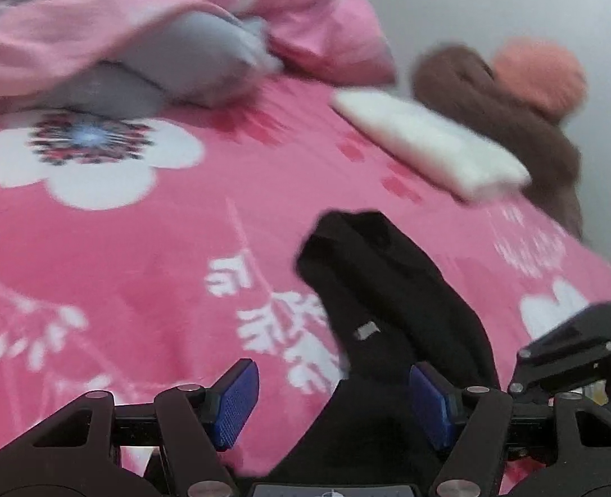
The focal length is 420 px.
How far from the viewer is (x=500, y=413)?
86 millimetres

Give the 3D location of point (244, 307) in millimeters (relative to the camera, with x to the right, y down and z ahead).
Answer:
(-38, 36, 258)

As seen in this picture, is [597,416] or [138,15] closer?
[597,416]

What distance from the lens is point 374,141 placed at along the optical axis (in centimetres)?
60.8

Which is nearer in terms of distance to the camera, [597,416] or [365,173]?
[597,416]

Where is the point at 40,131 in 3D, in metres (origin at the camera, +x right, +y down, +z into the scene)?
(-0.269, -0.120, 0.352)

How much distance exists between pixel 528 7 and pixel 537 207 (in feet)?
2.98

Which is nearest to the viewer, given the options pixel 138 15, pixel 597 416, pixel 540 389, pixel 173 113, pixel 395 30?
pixel 597 416

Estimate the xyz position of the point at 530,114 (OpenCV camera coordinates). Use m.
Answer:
(0.402, -0.248, 0.656)

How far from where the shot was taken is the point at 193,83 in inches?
17.41

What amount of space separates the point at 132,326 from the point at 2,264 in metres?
0.10

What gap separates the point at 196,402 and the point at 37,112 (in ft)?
1.37

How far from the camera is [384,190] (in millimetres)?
483

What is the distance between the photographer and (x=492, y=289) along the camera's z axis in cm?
38.0

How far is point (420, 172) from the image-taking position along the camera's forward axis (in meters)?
0.57

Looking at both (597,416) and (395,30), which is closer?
(597,416)

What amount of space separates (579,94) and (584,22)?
0.67 metres

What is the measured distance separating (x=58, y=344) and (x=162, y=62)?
330mm

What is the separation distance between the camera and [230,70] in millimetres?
434

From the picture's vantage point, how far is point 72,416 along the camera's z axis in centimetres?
8.2

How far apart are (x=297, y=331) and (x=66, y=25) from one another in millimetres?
368

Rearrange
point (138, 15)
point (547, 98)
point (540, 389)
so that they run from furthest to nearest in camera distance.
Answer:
point (547, 98)
point (138, 15)
point (540, 389)

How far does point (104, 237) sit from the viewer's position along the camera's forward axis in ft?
0.90
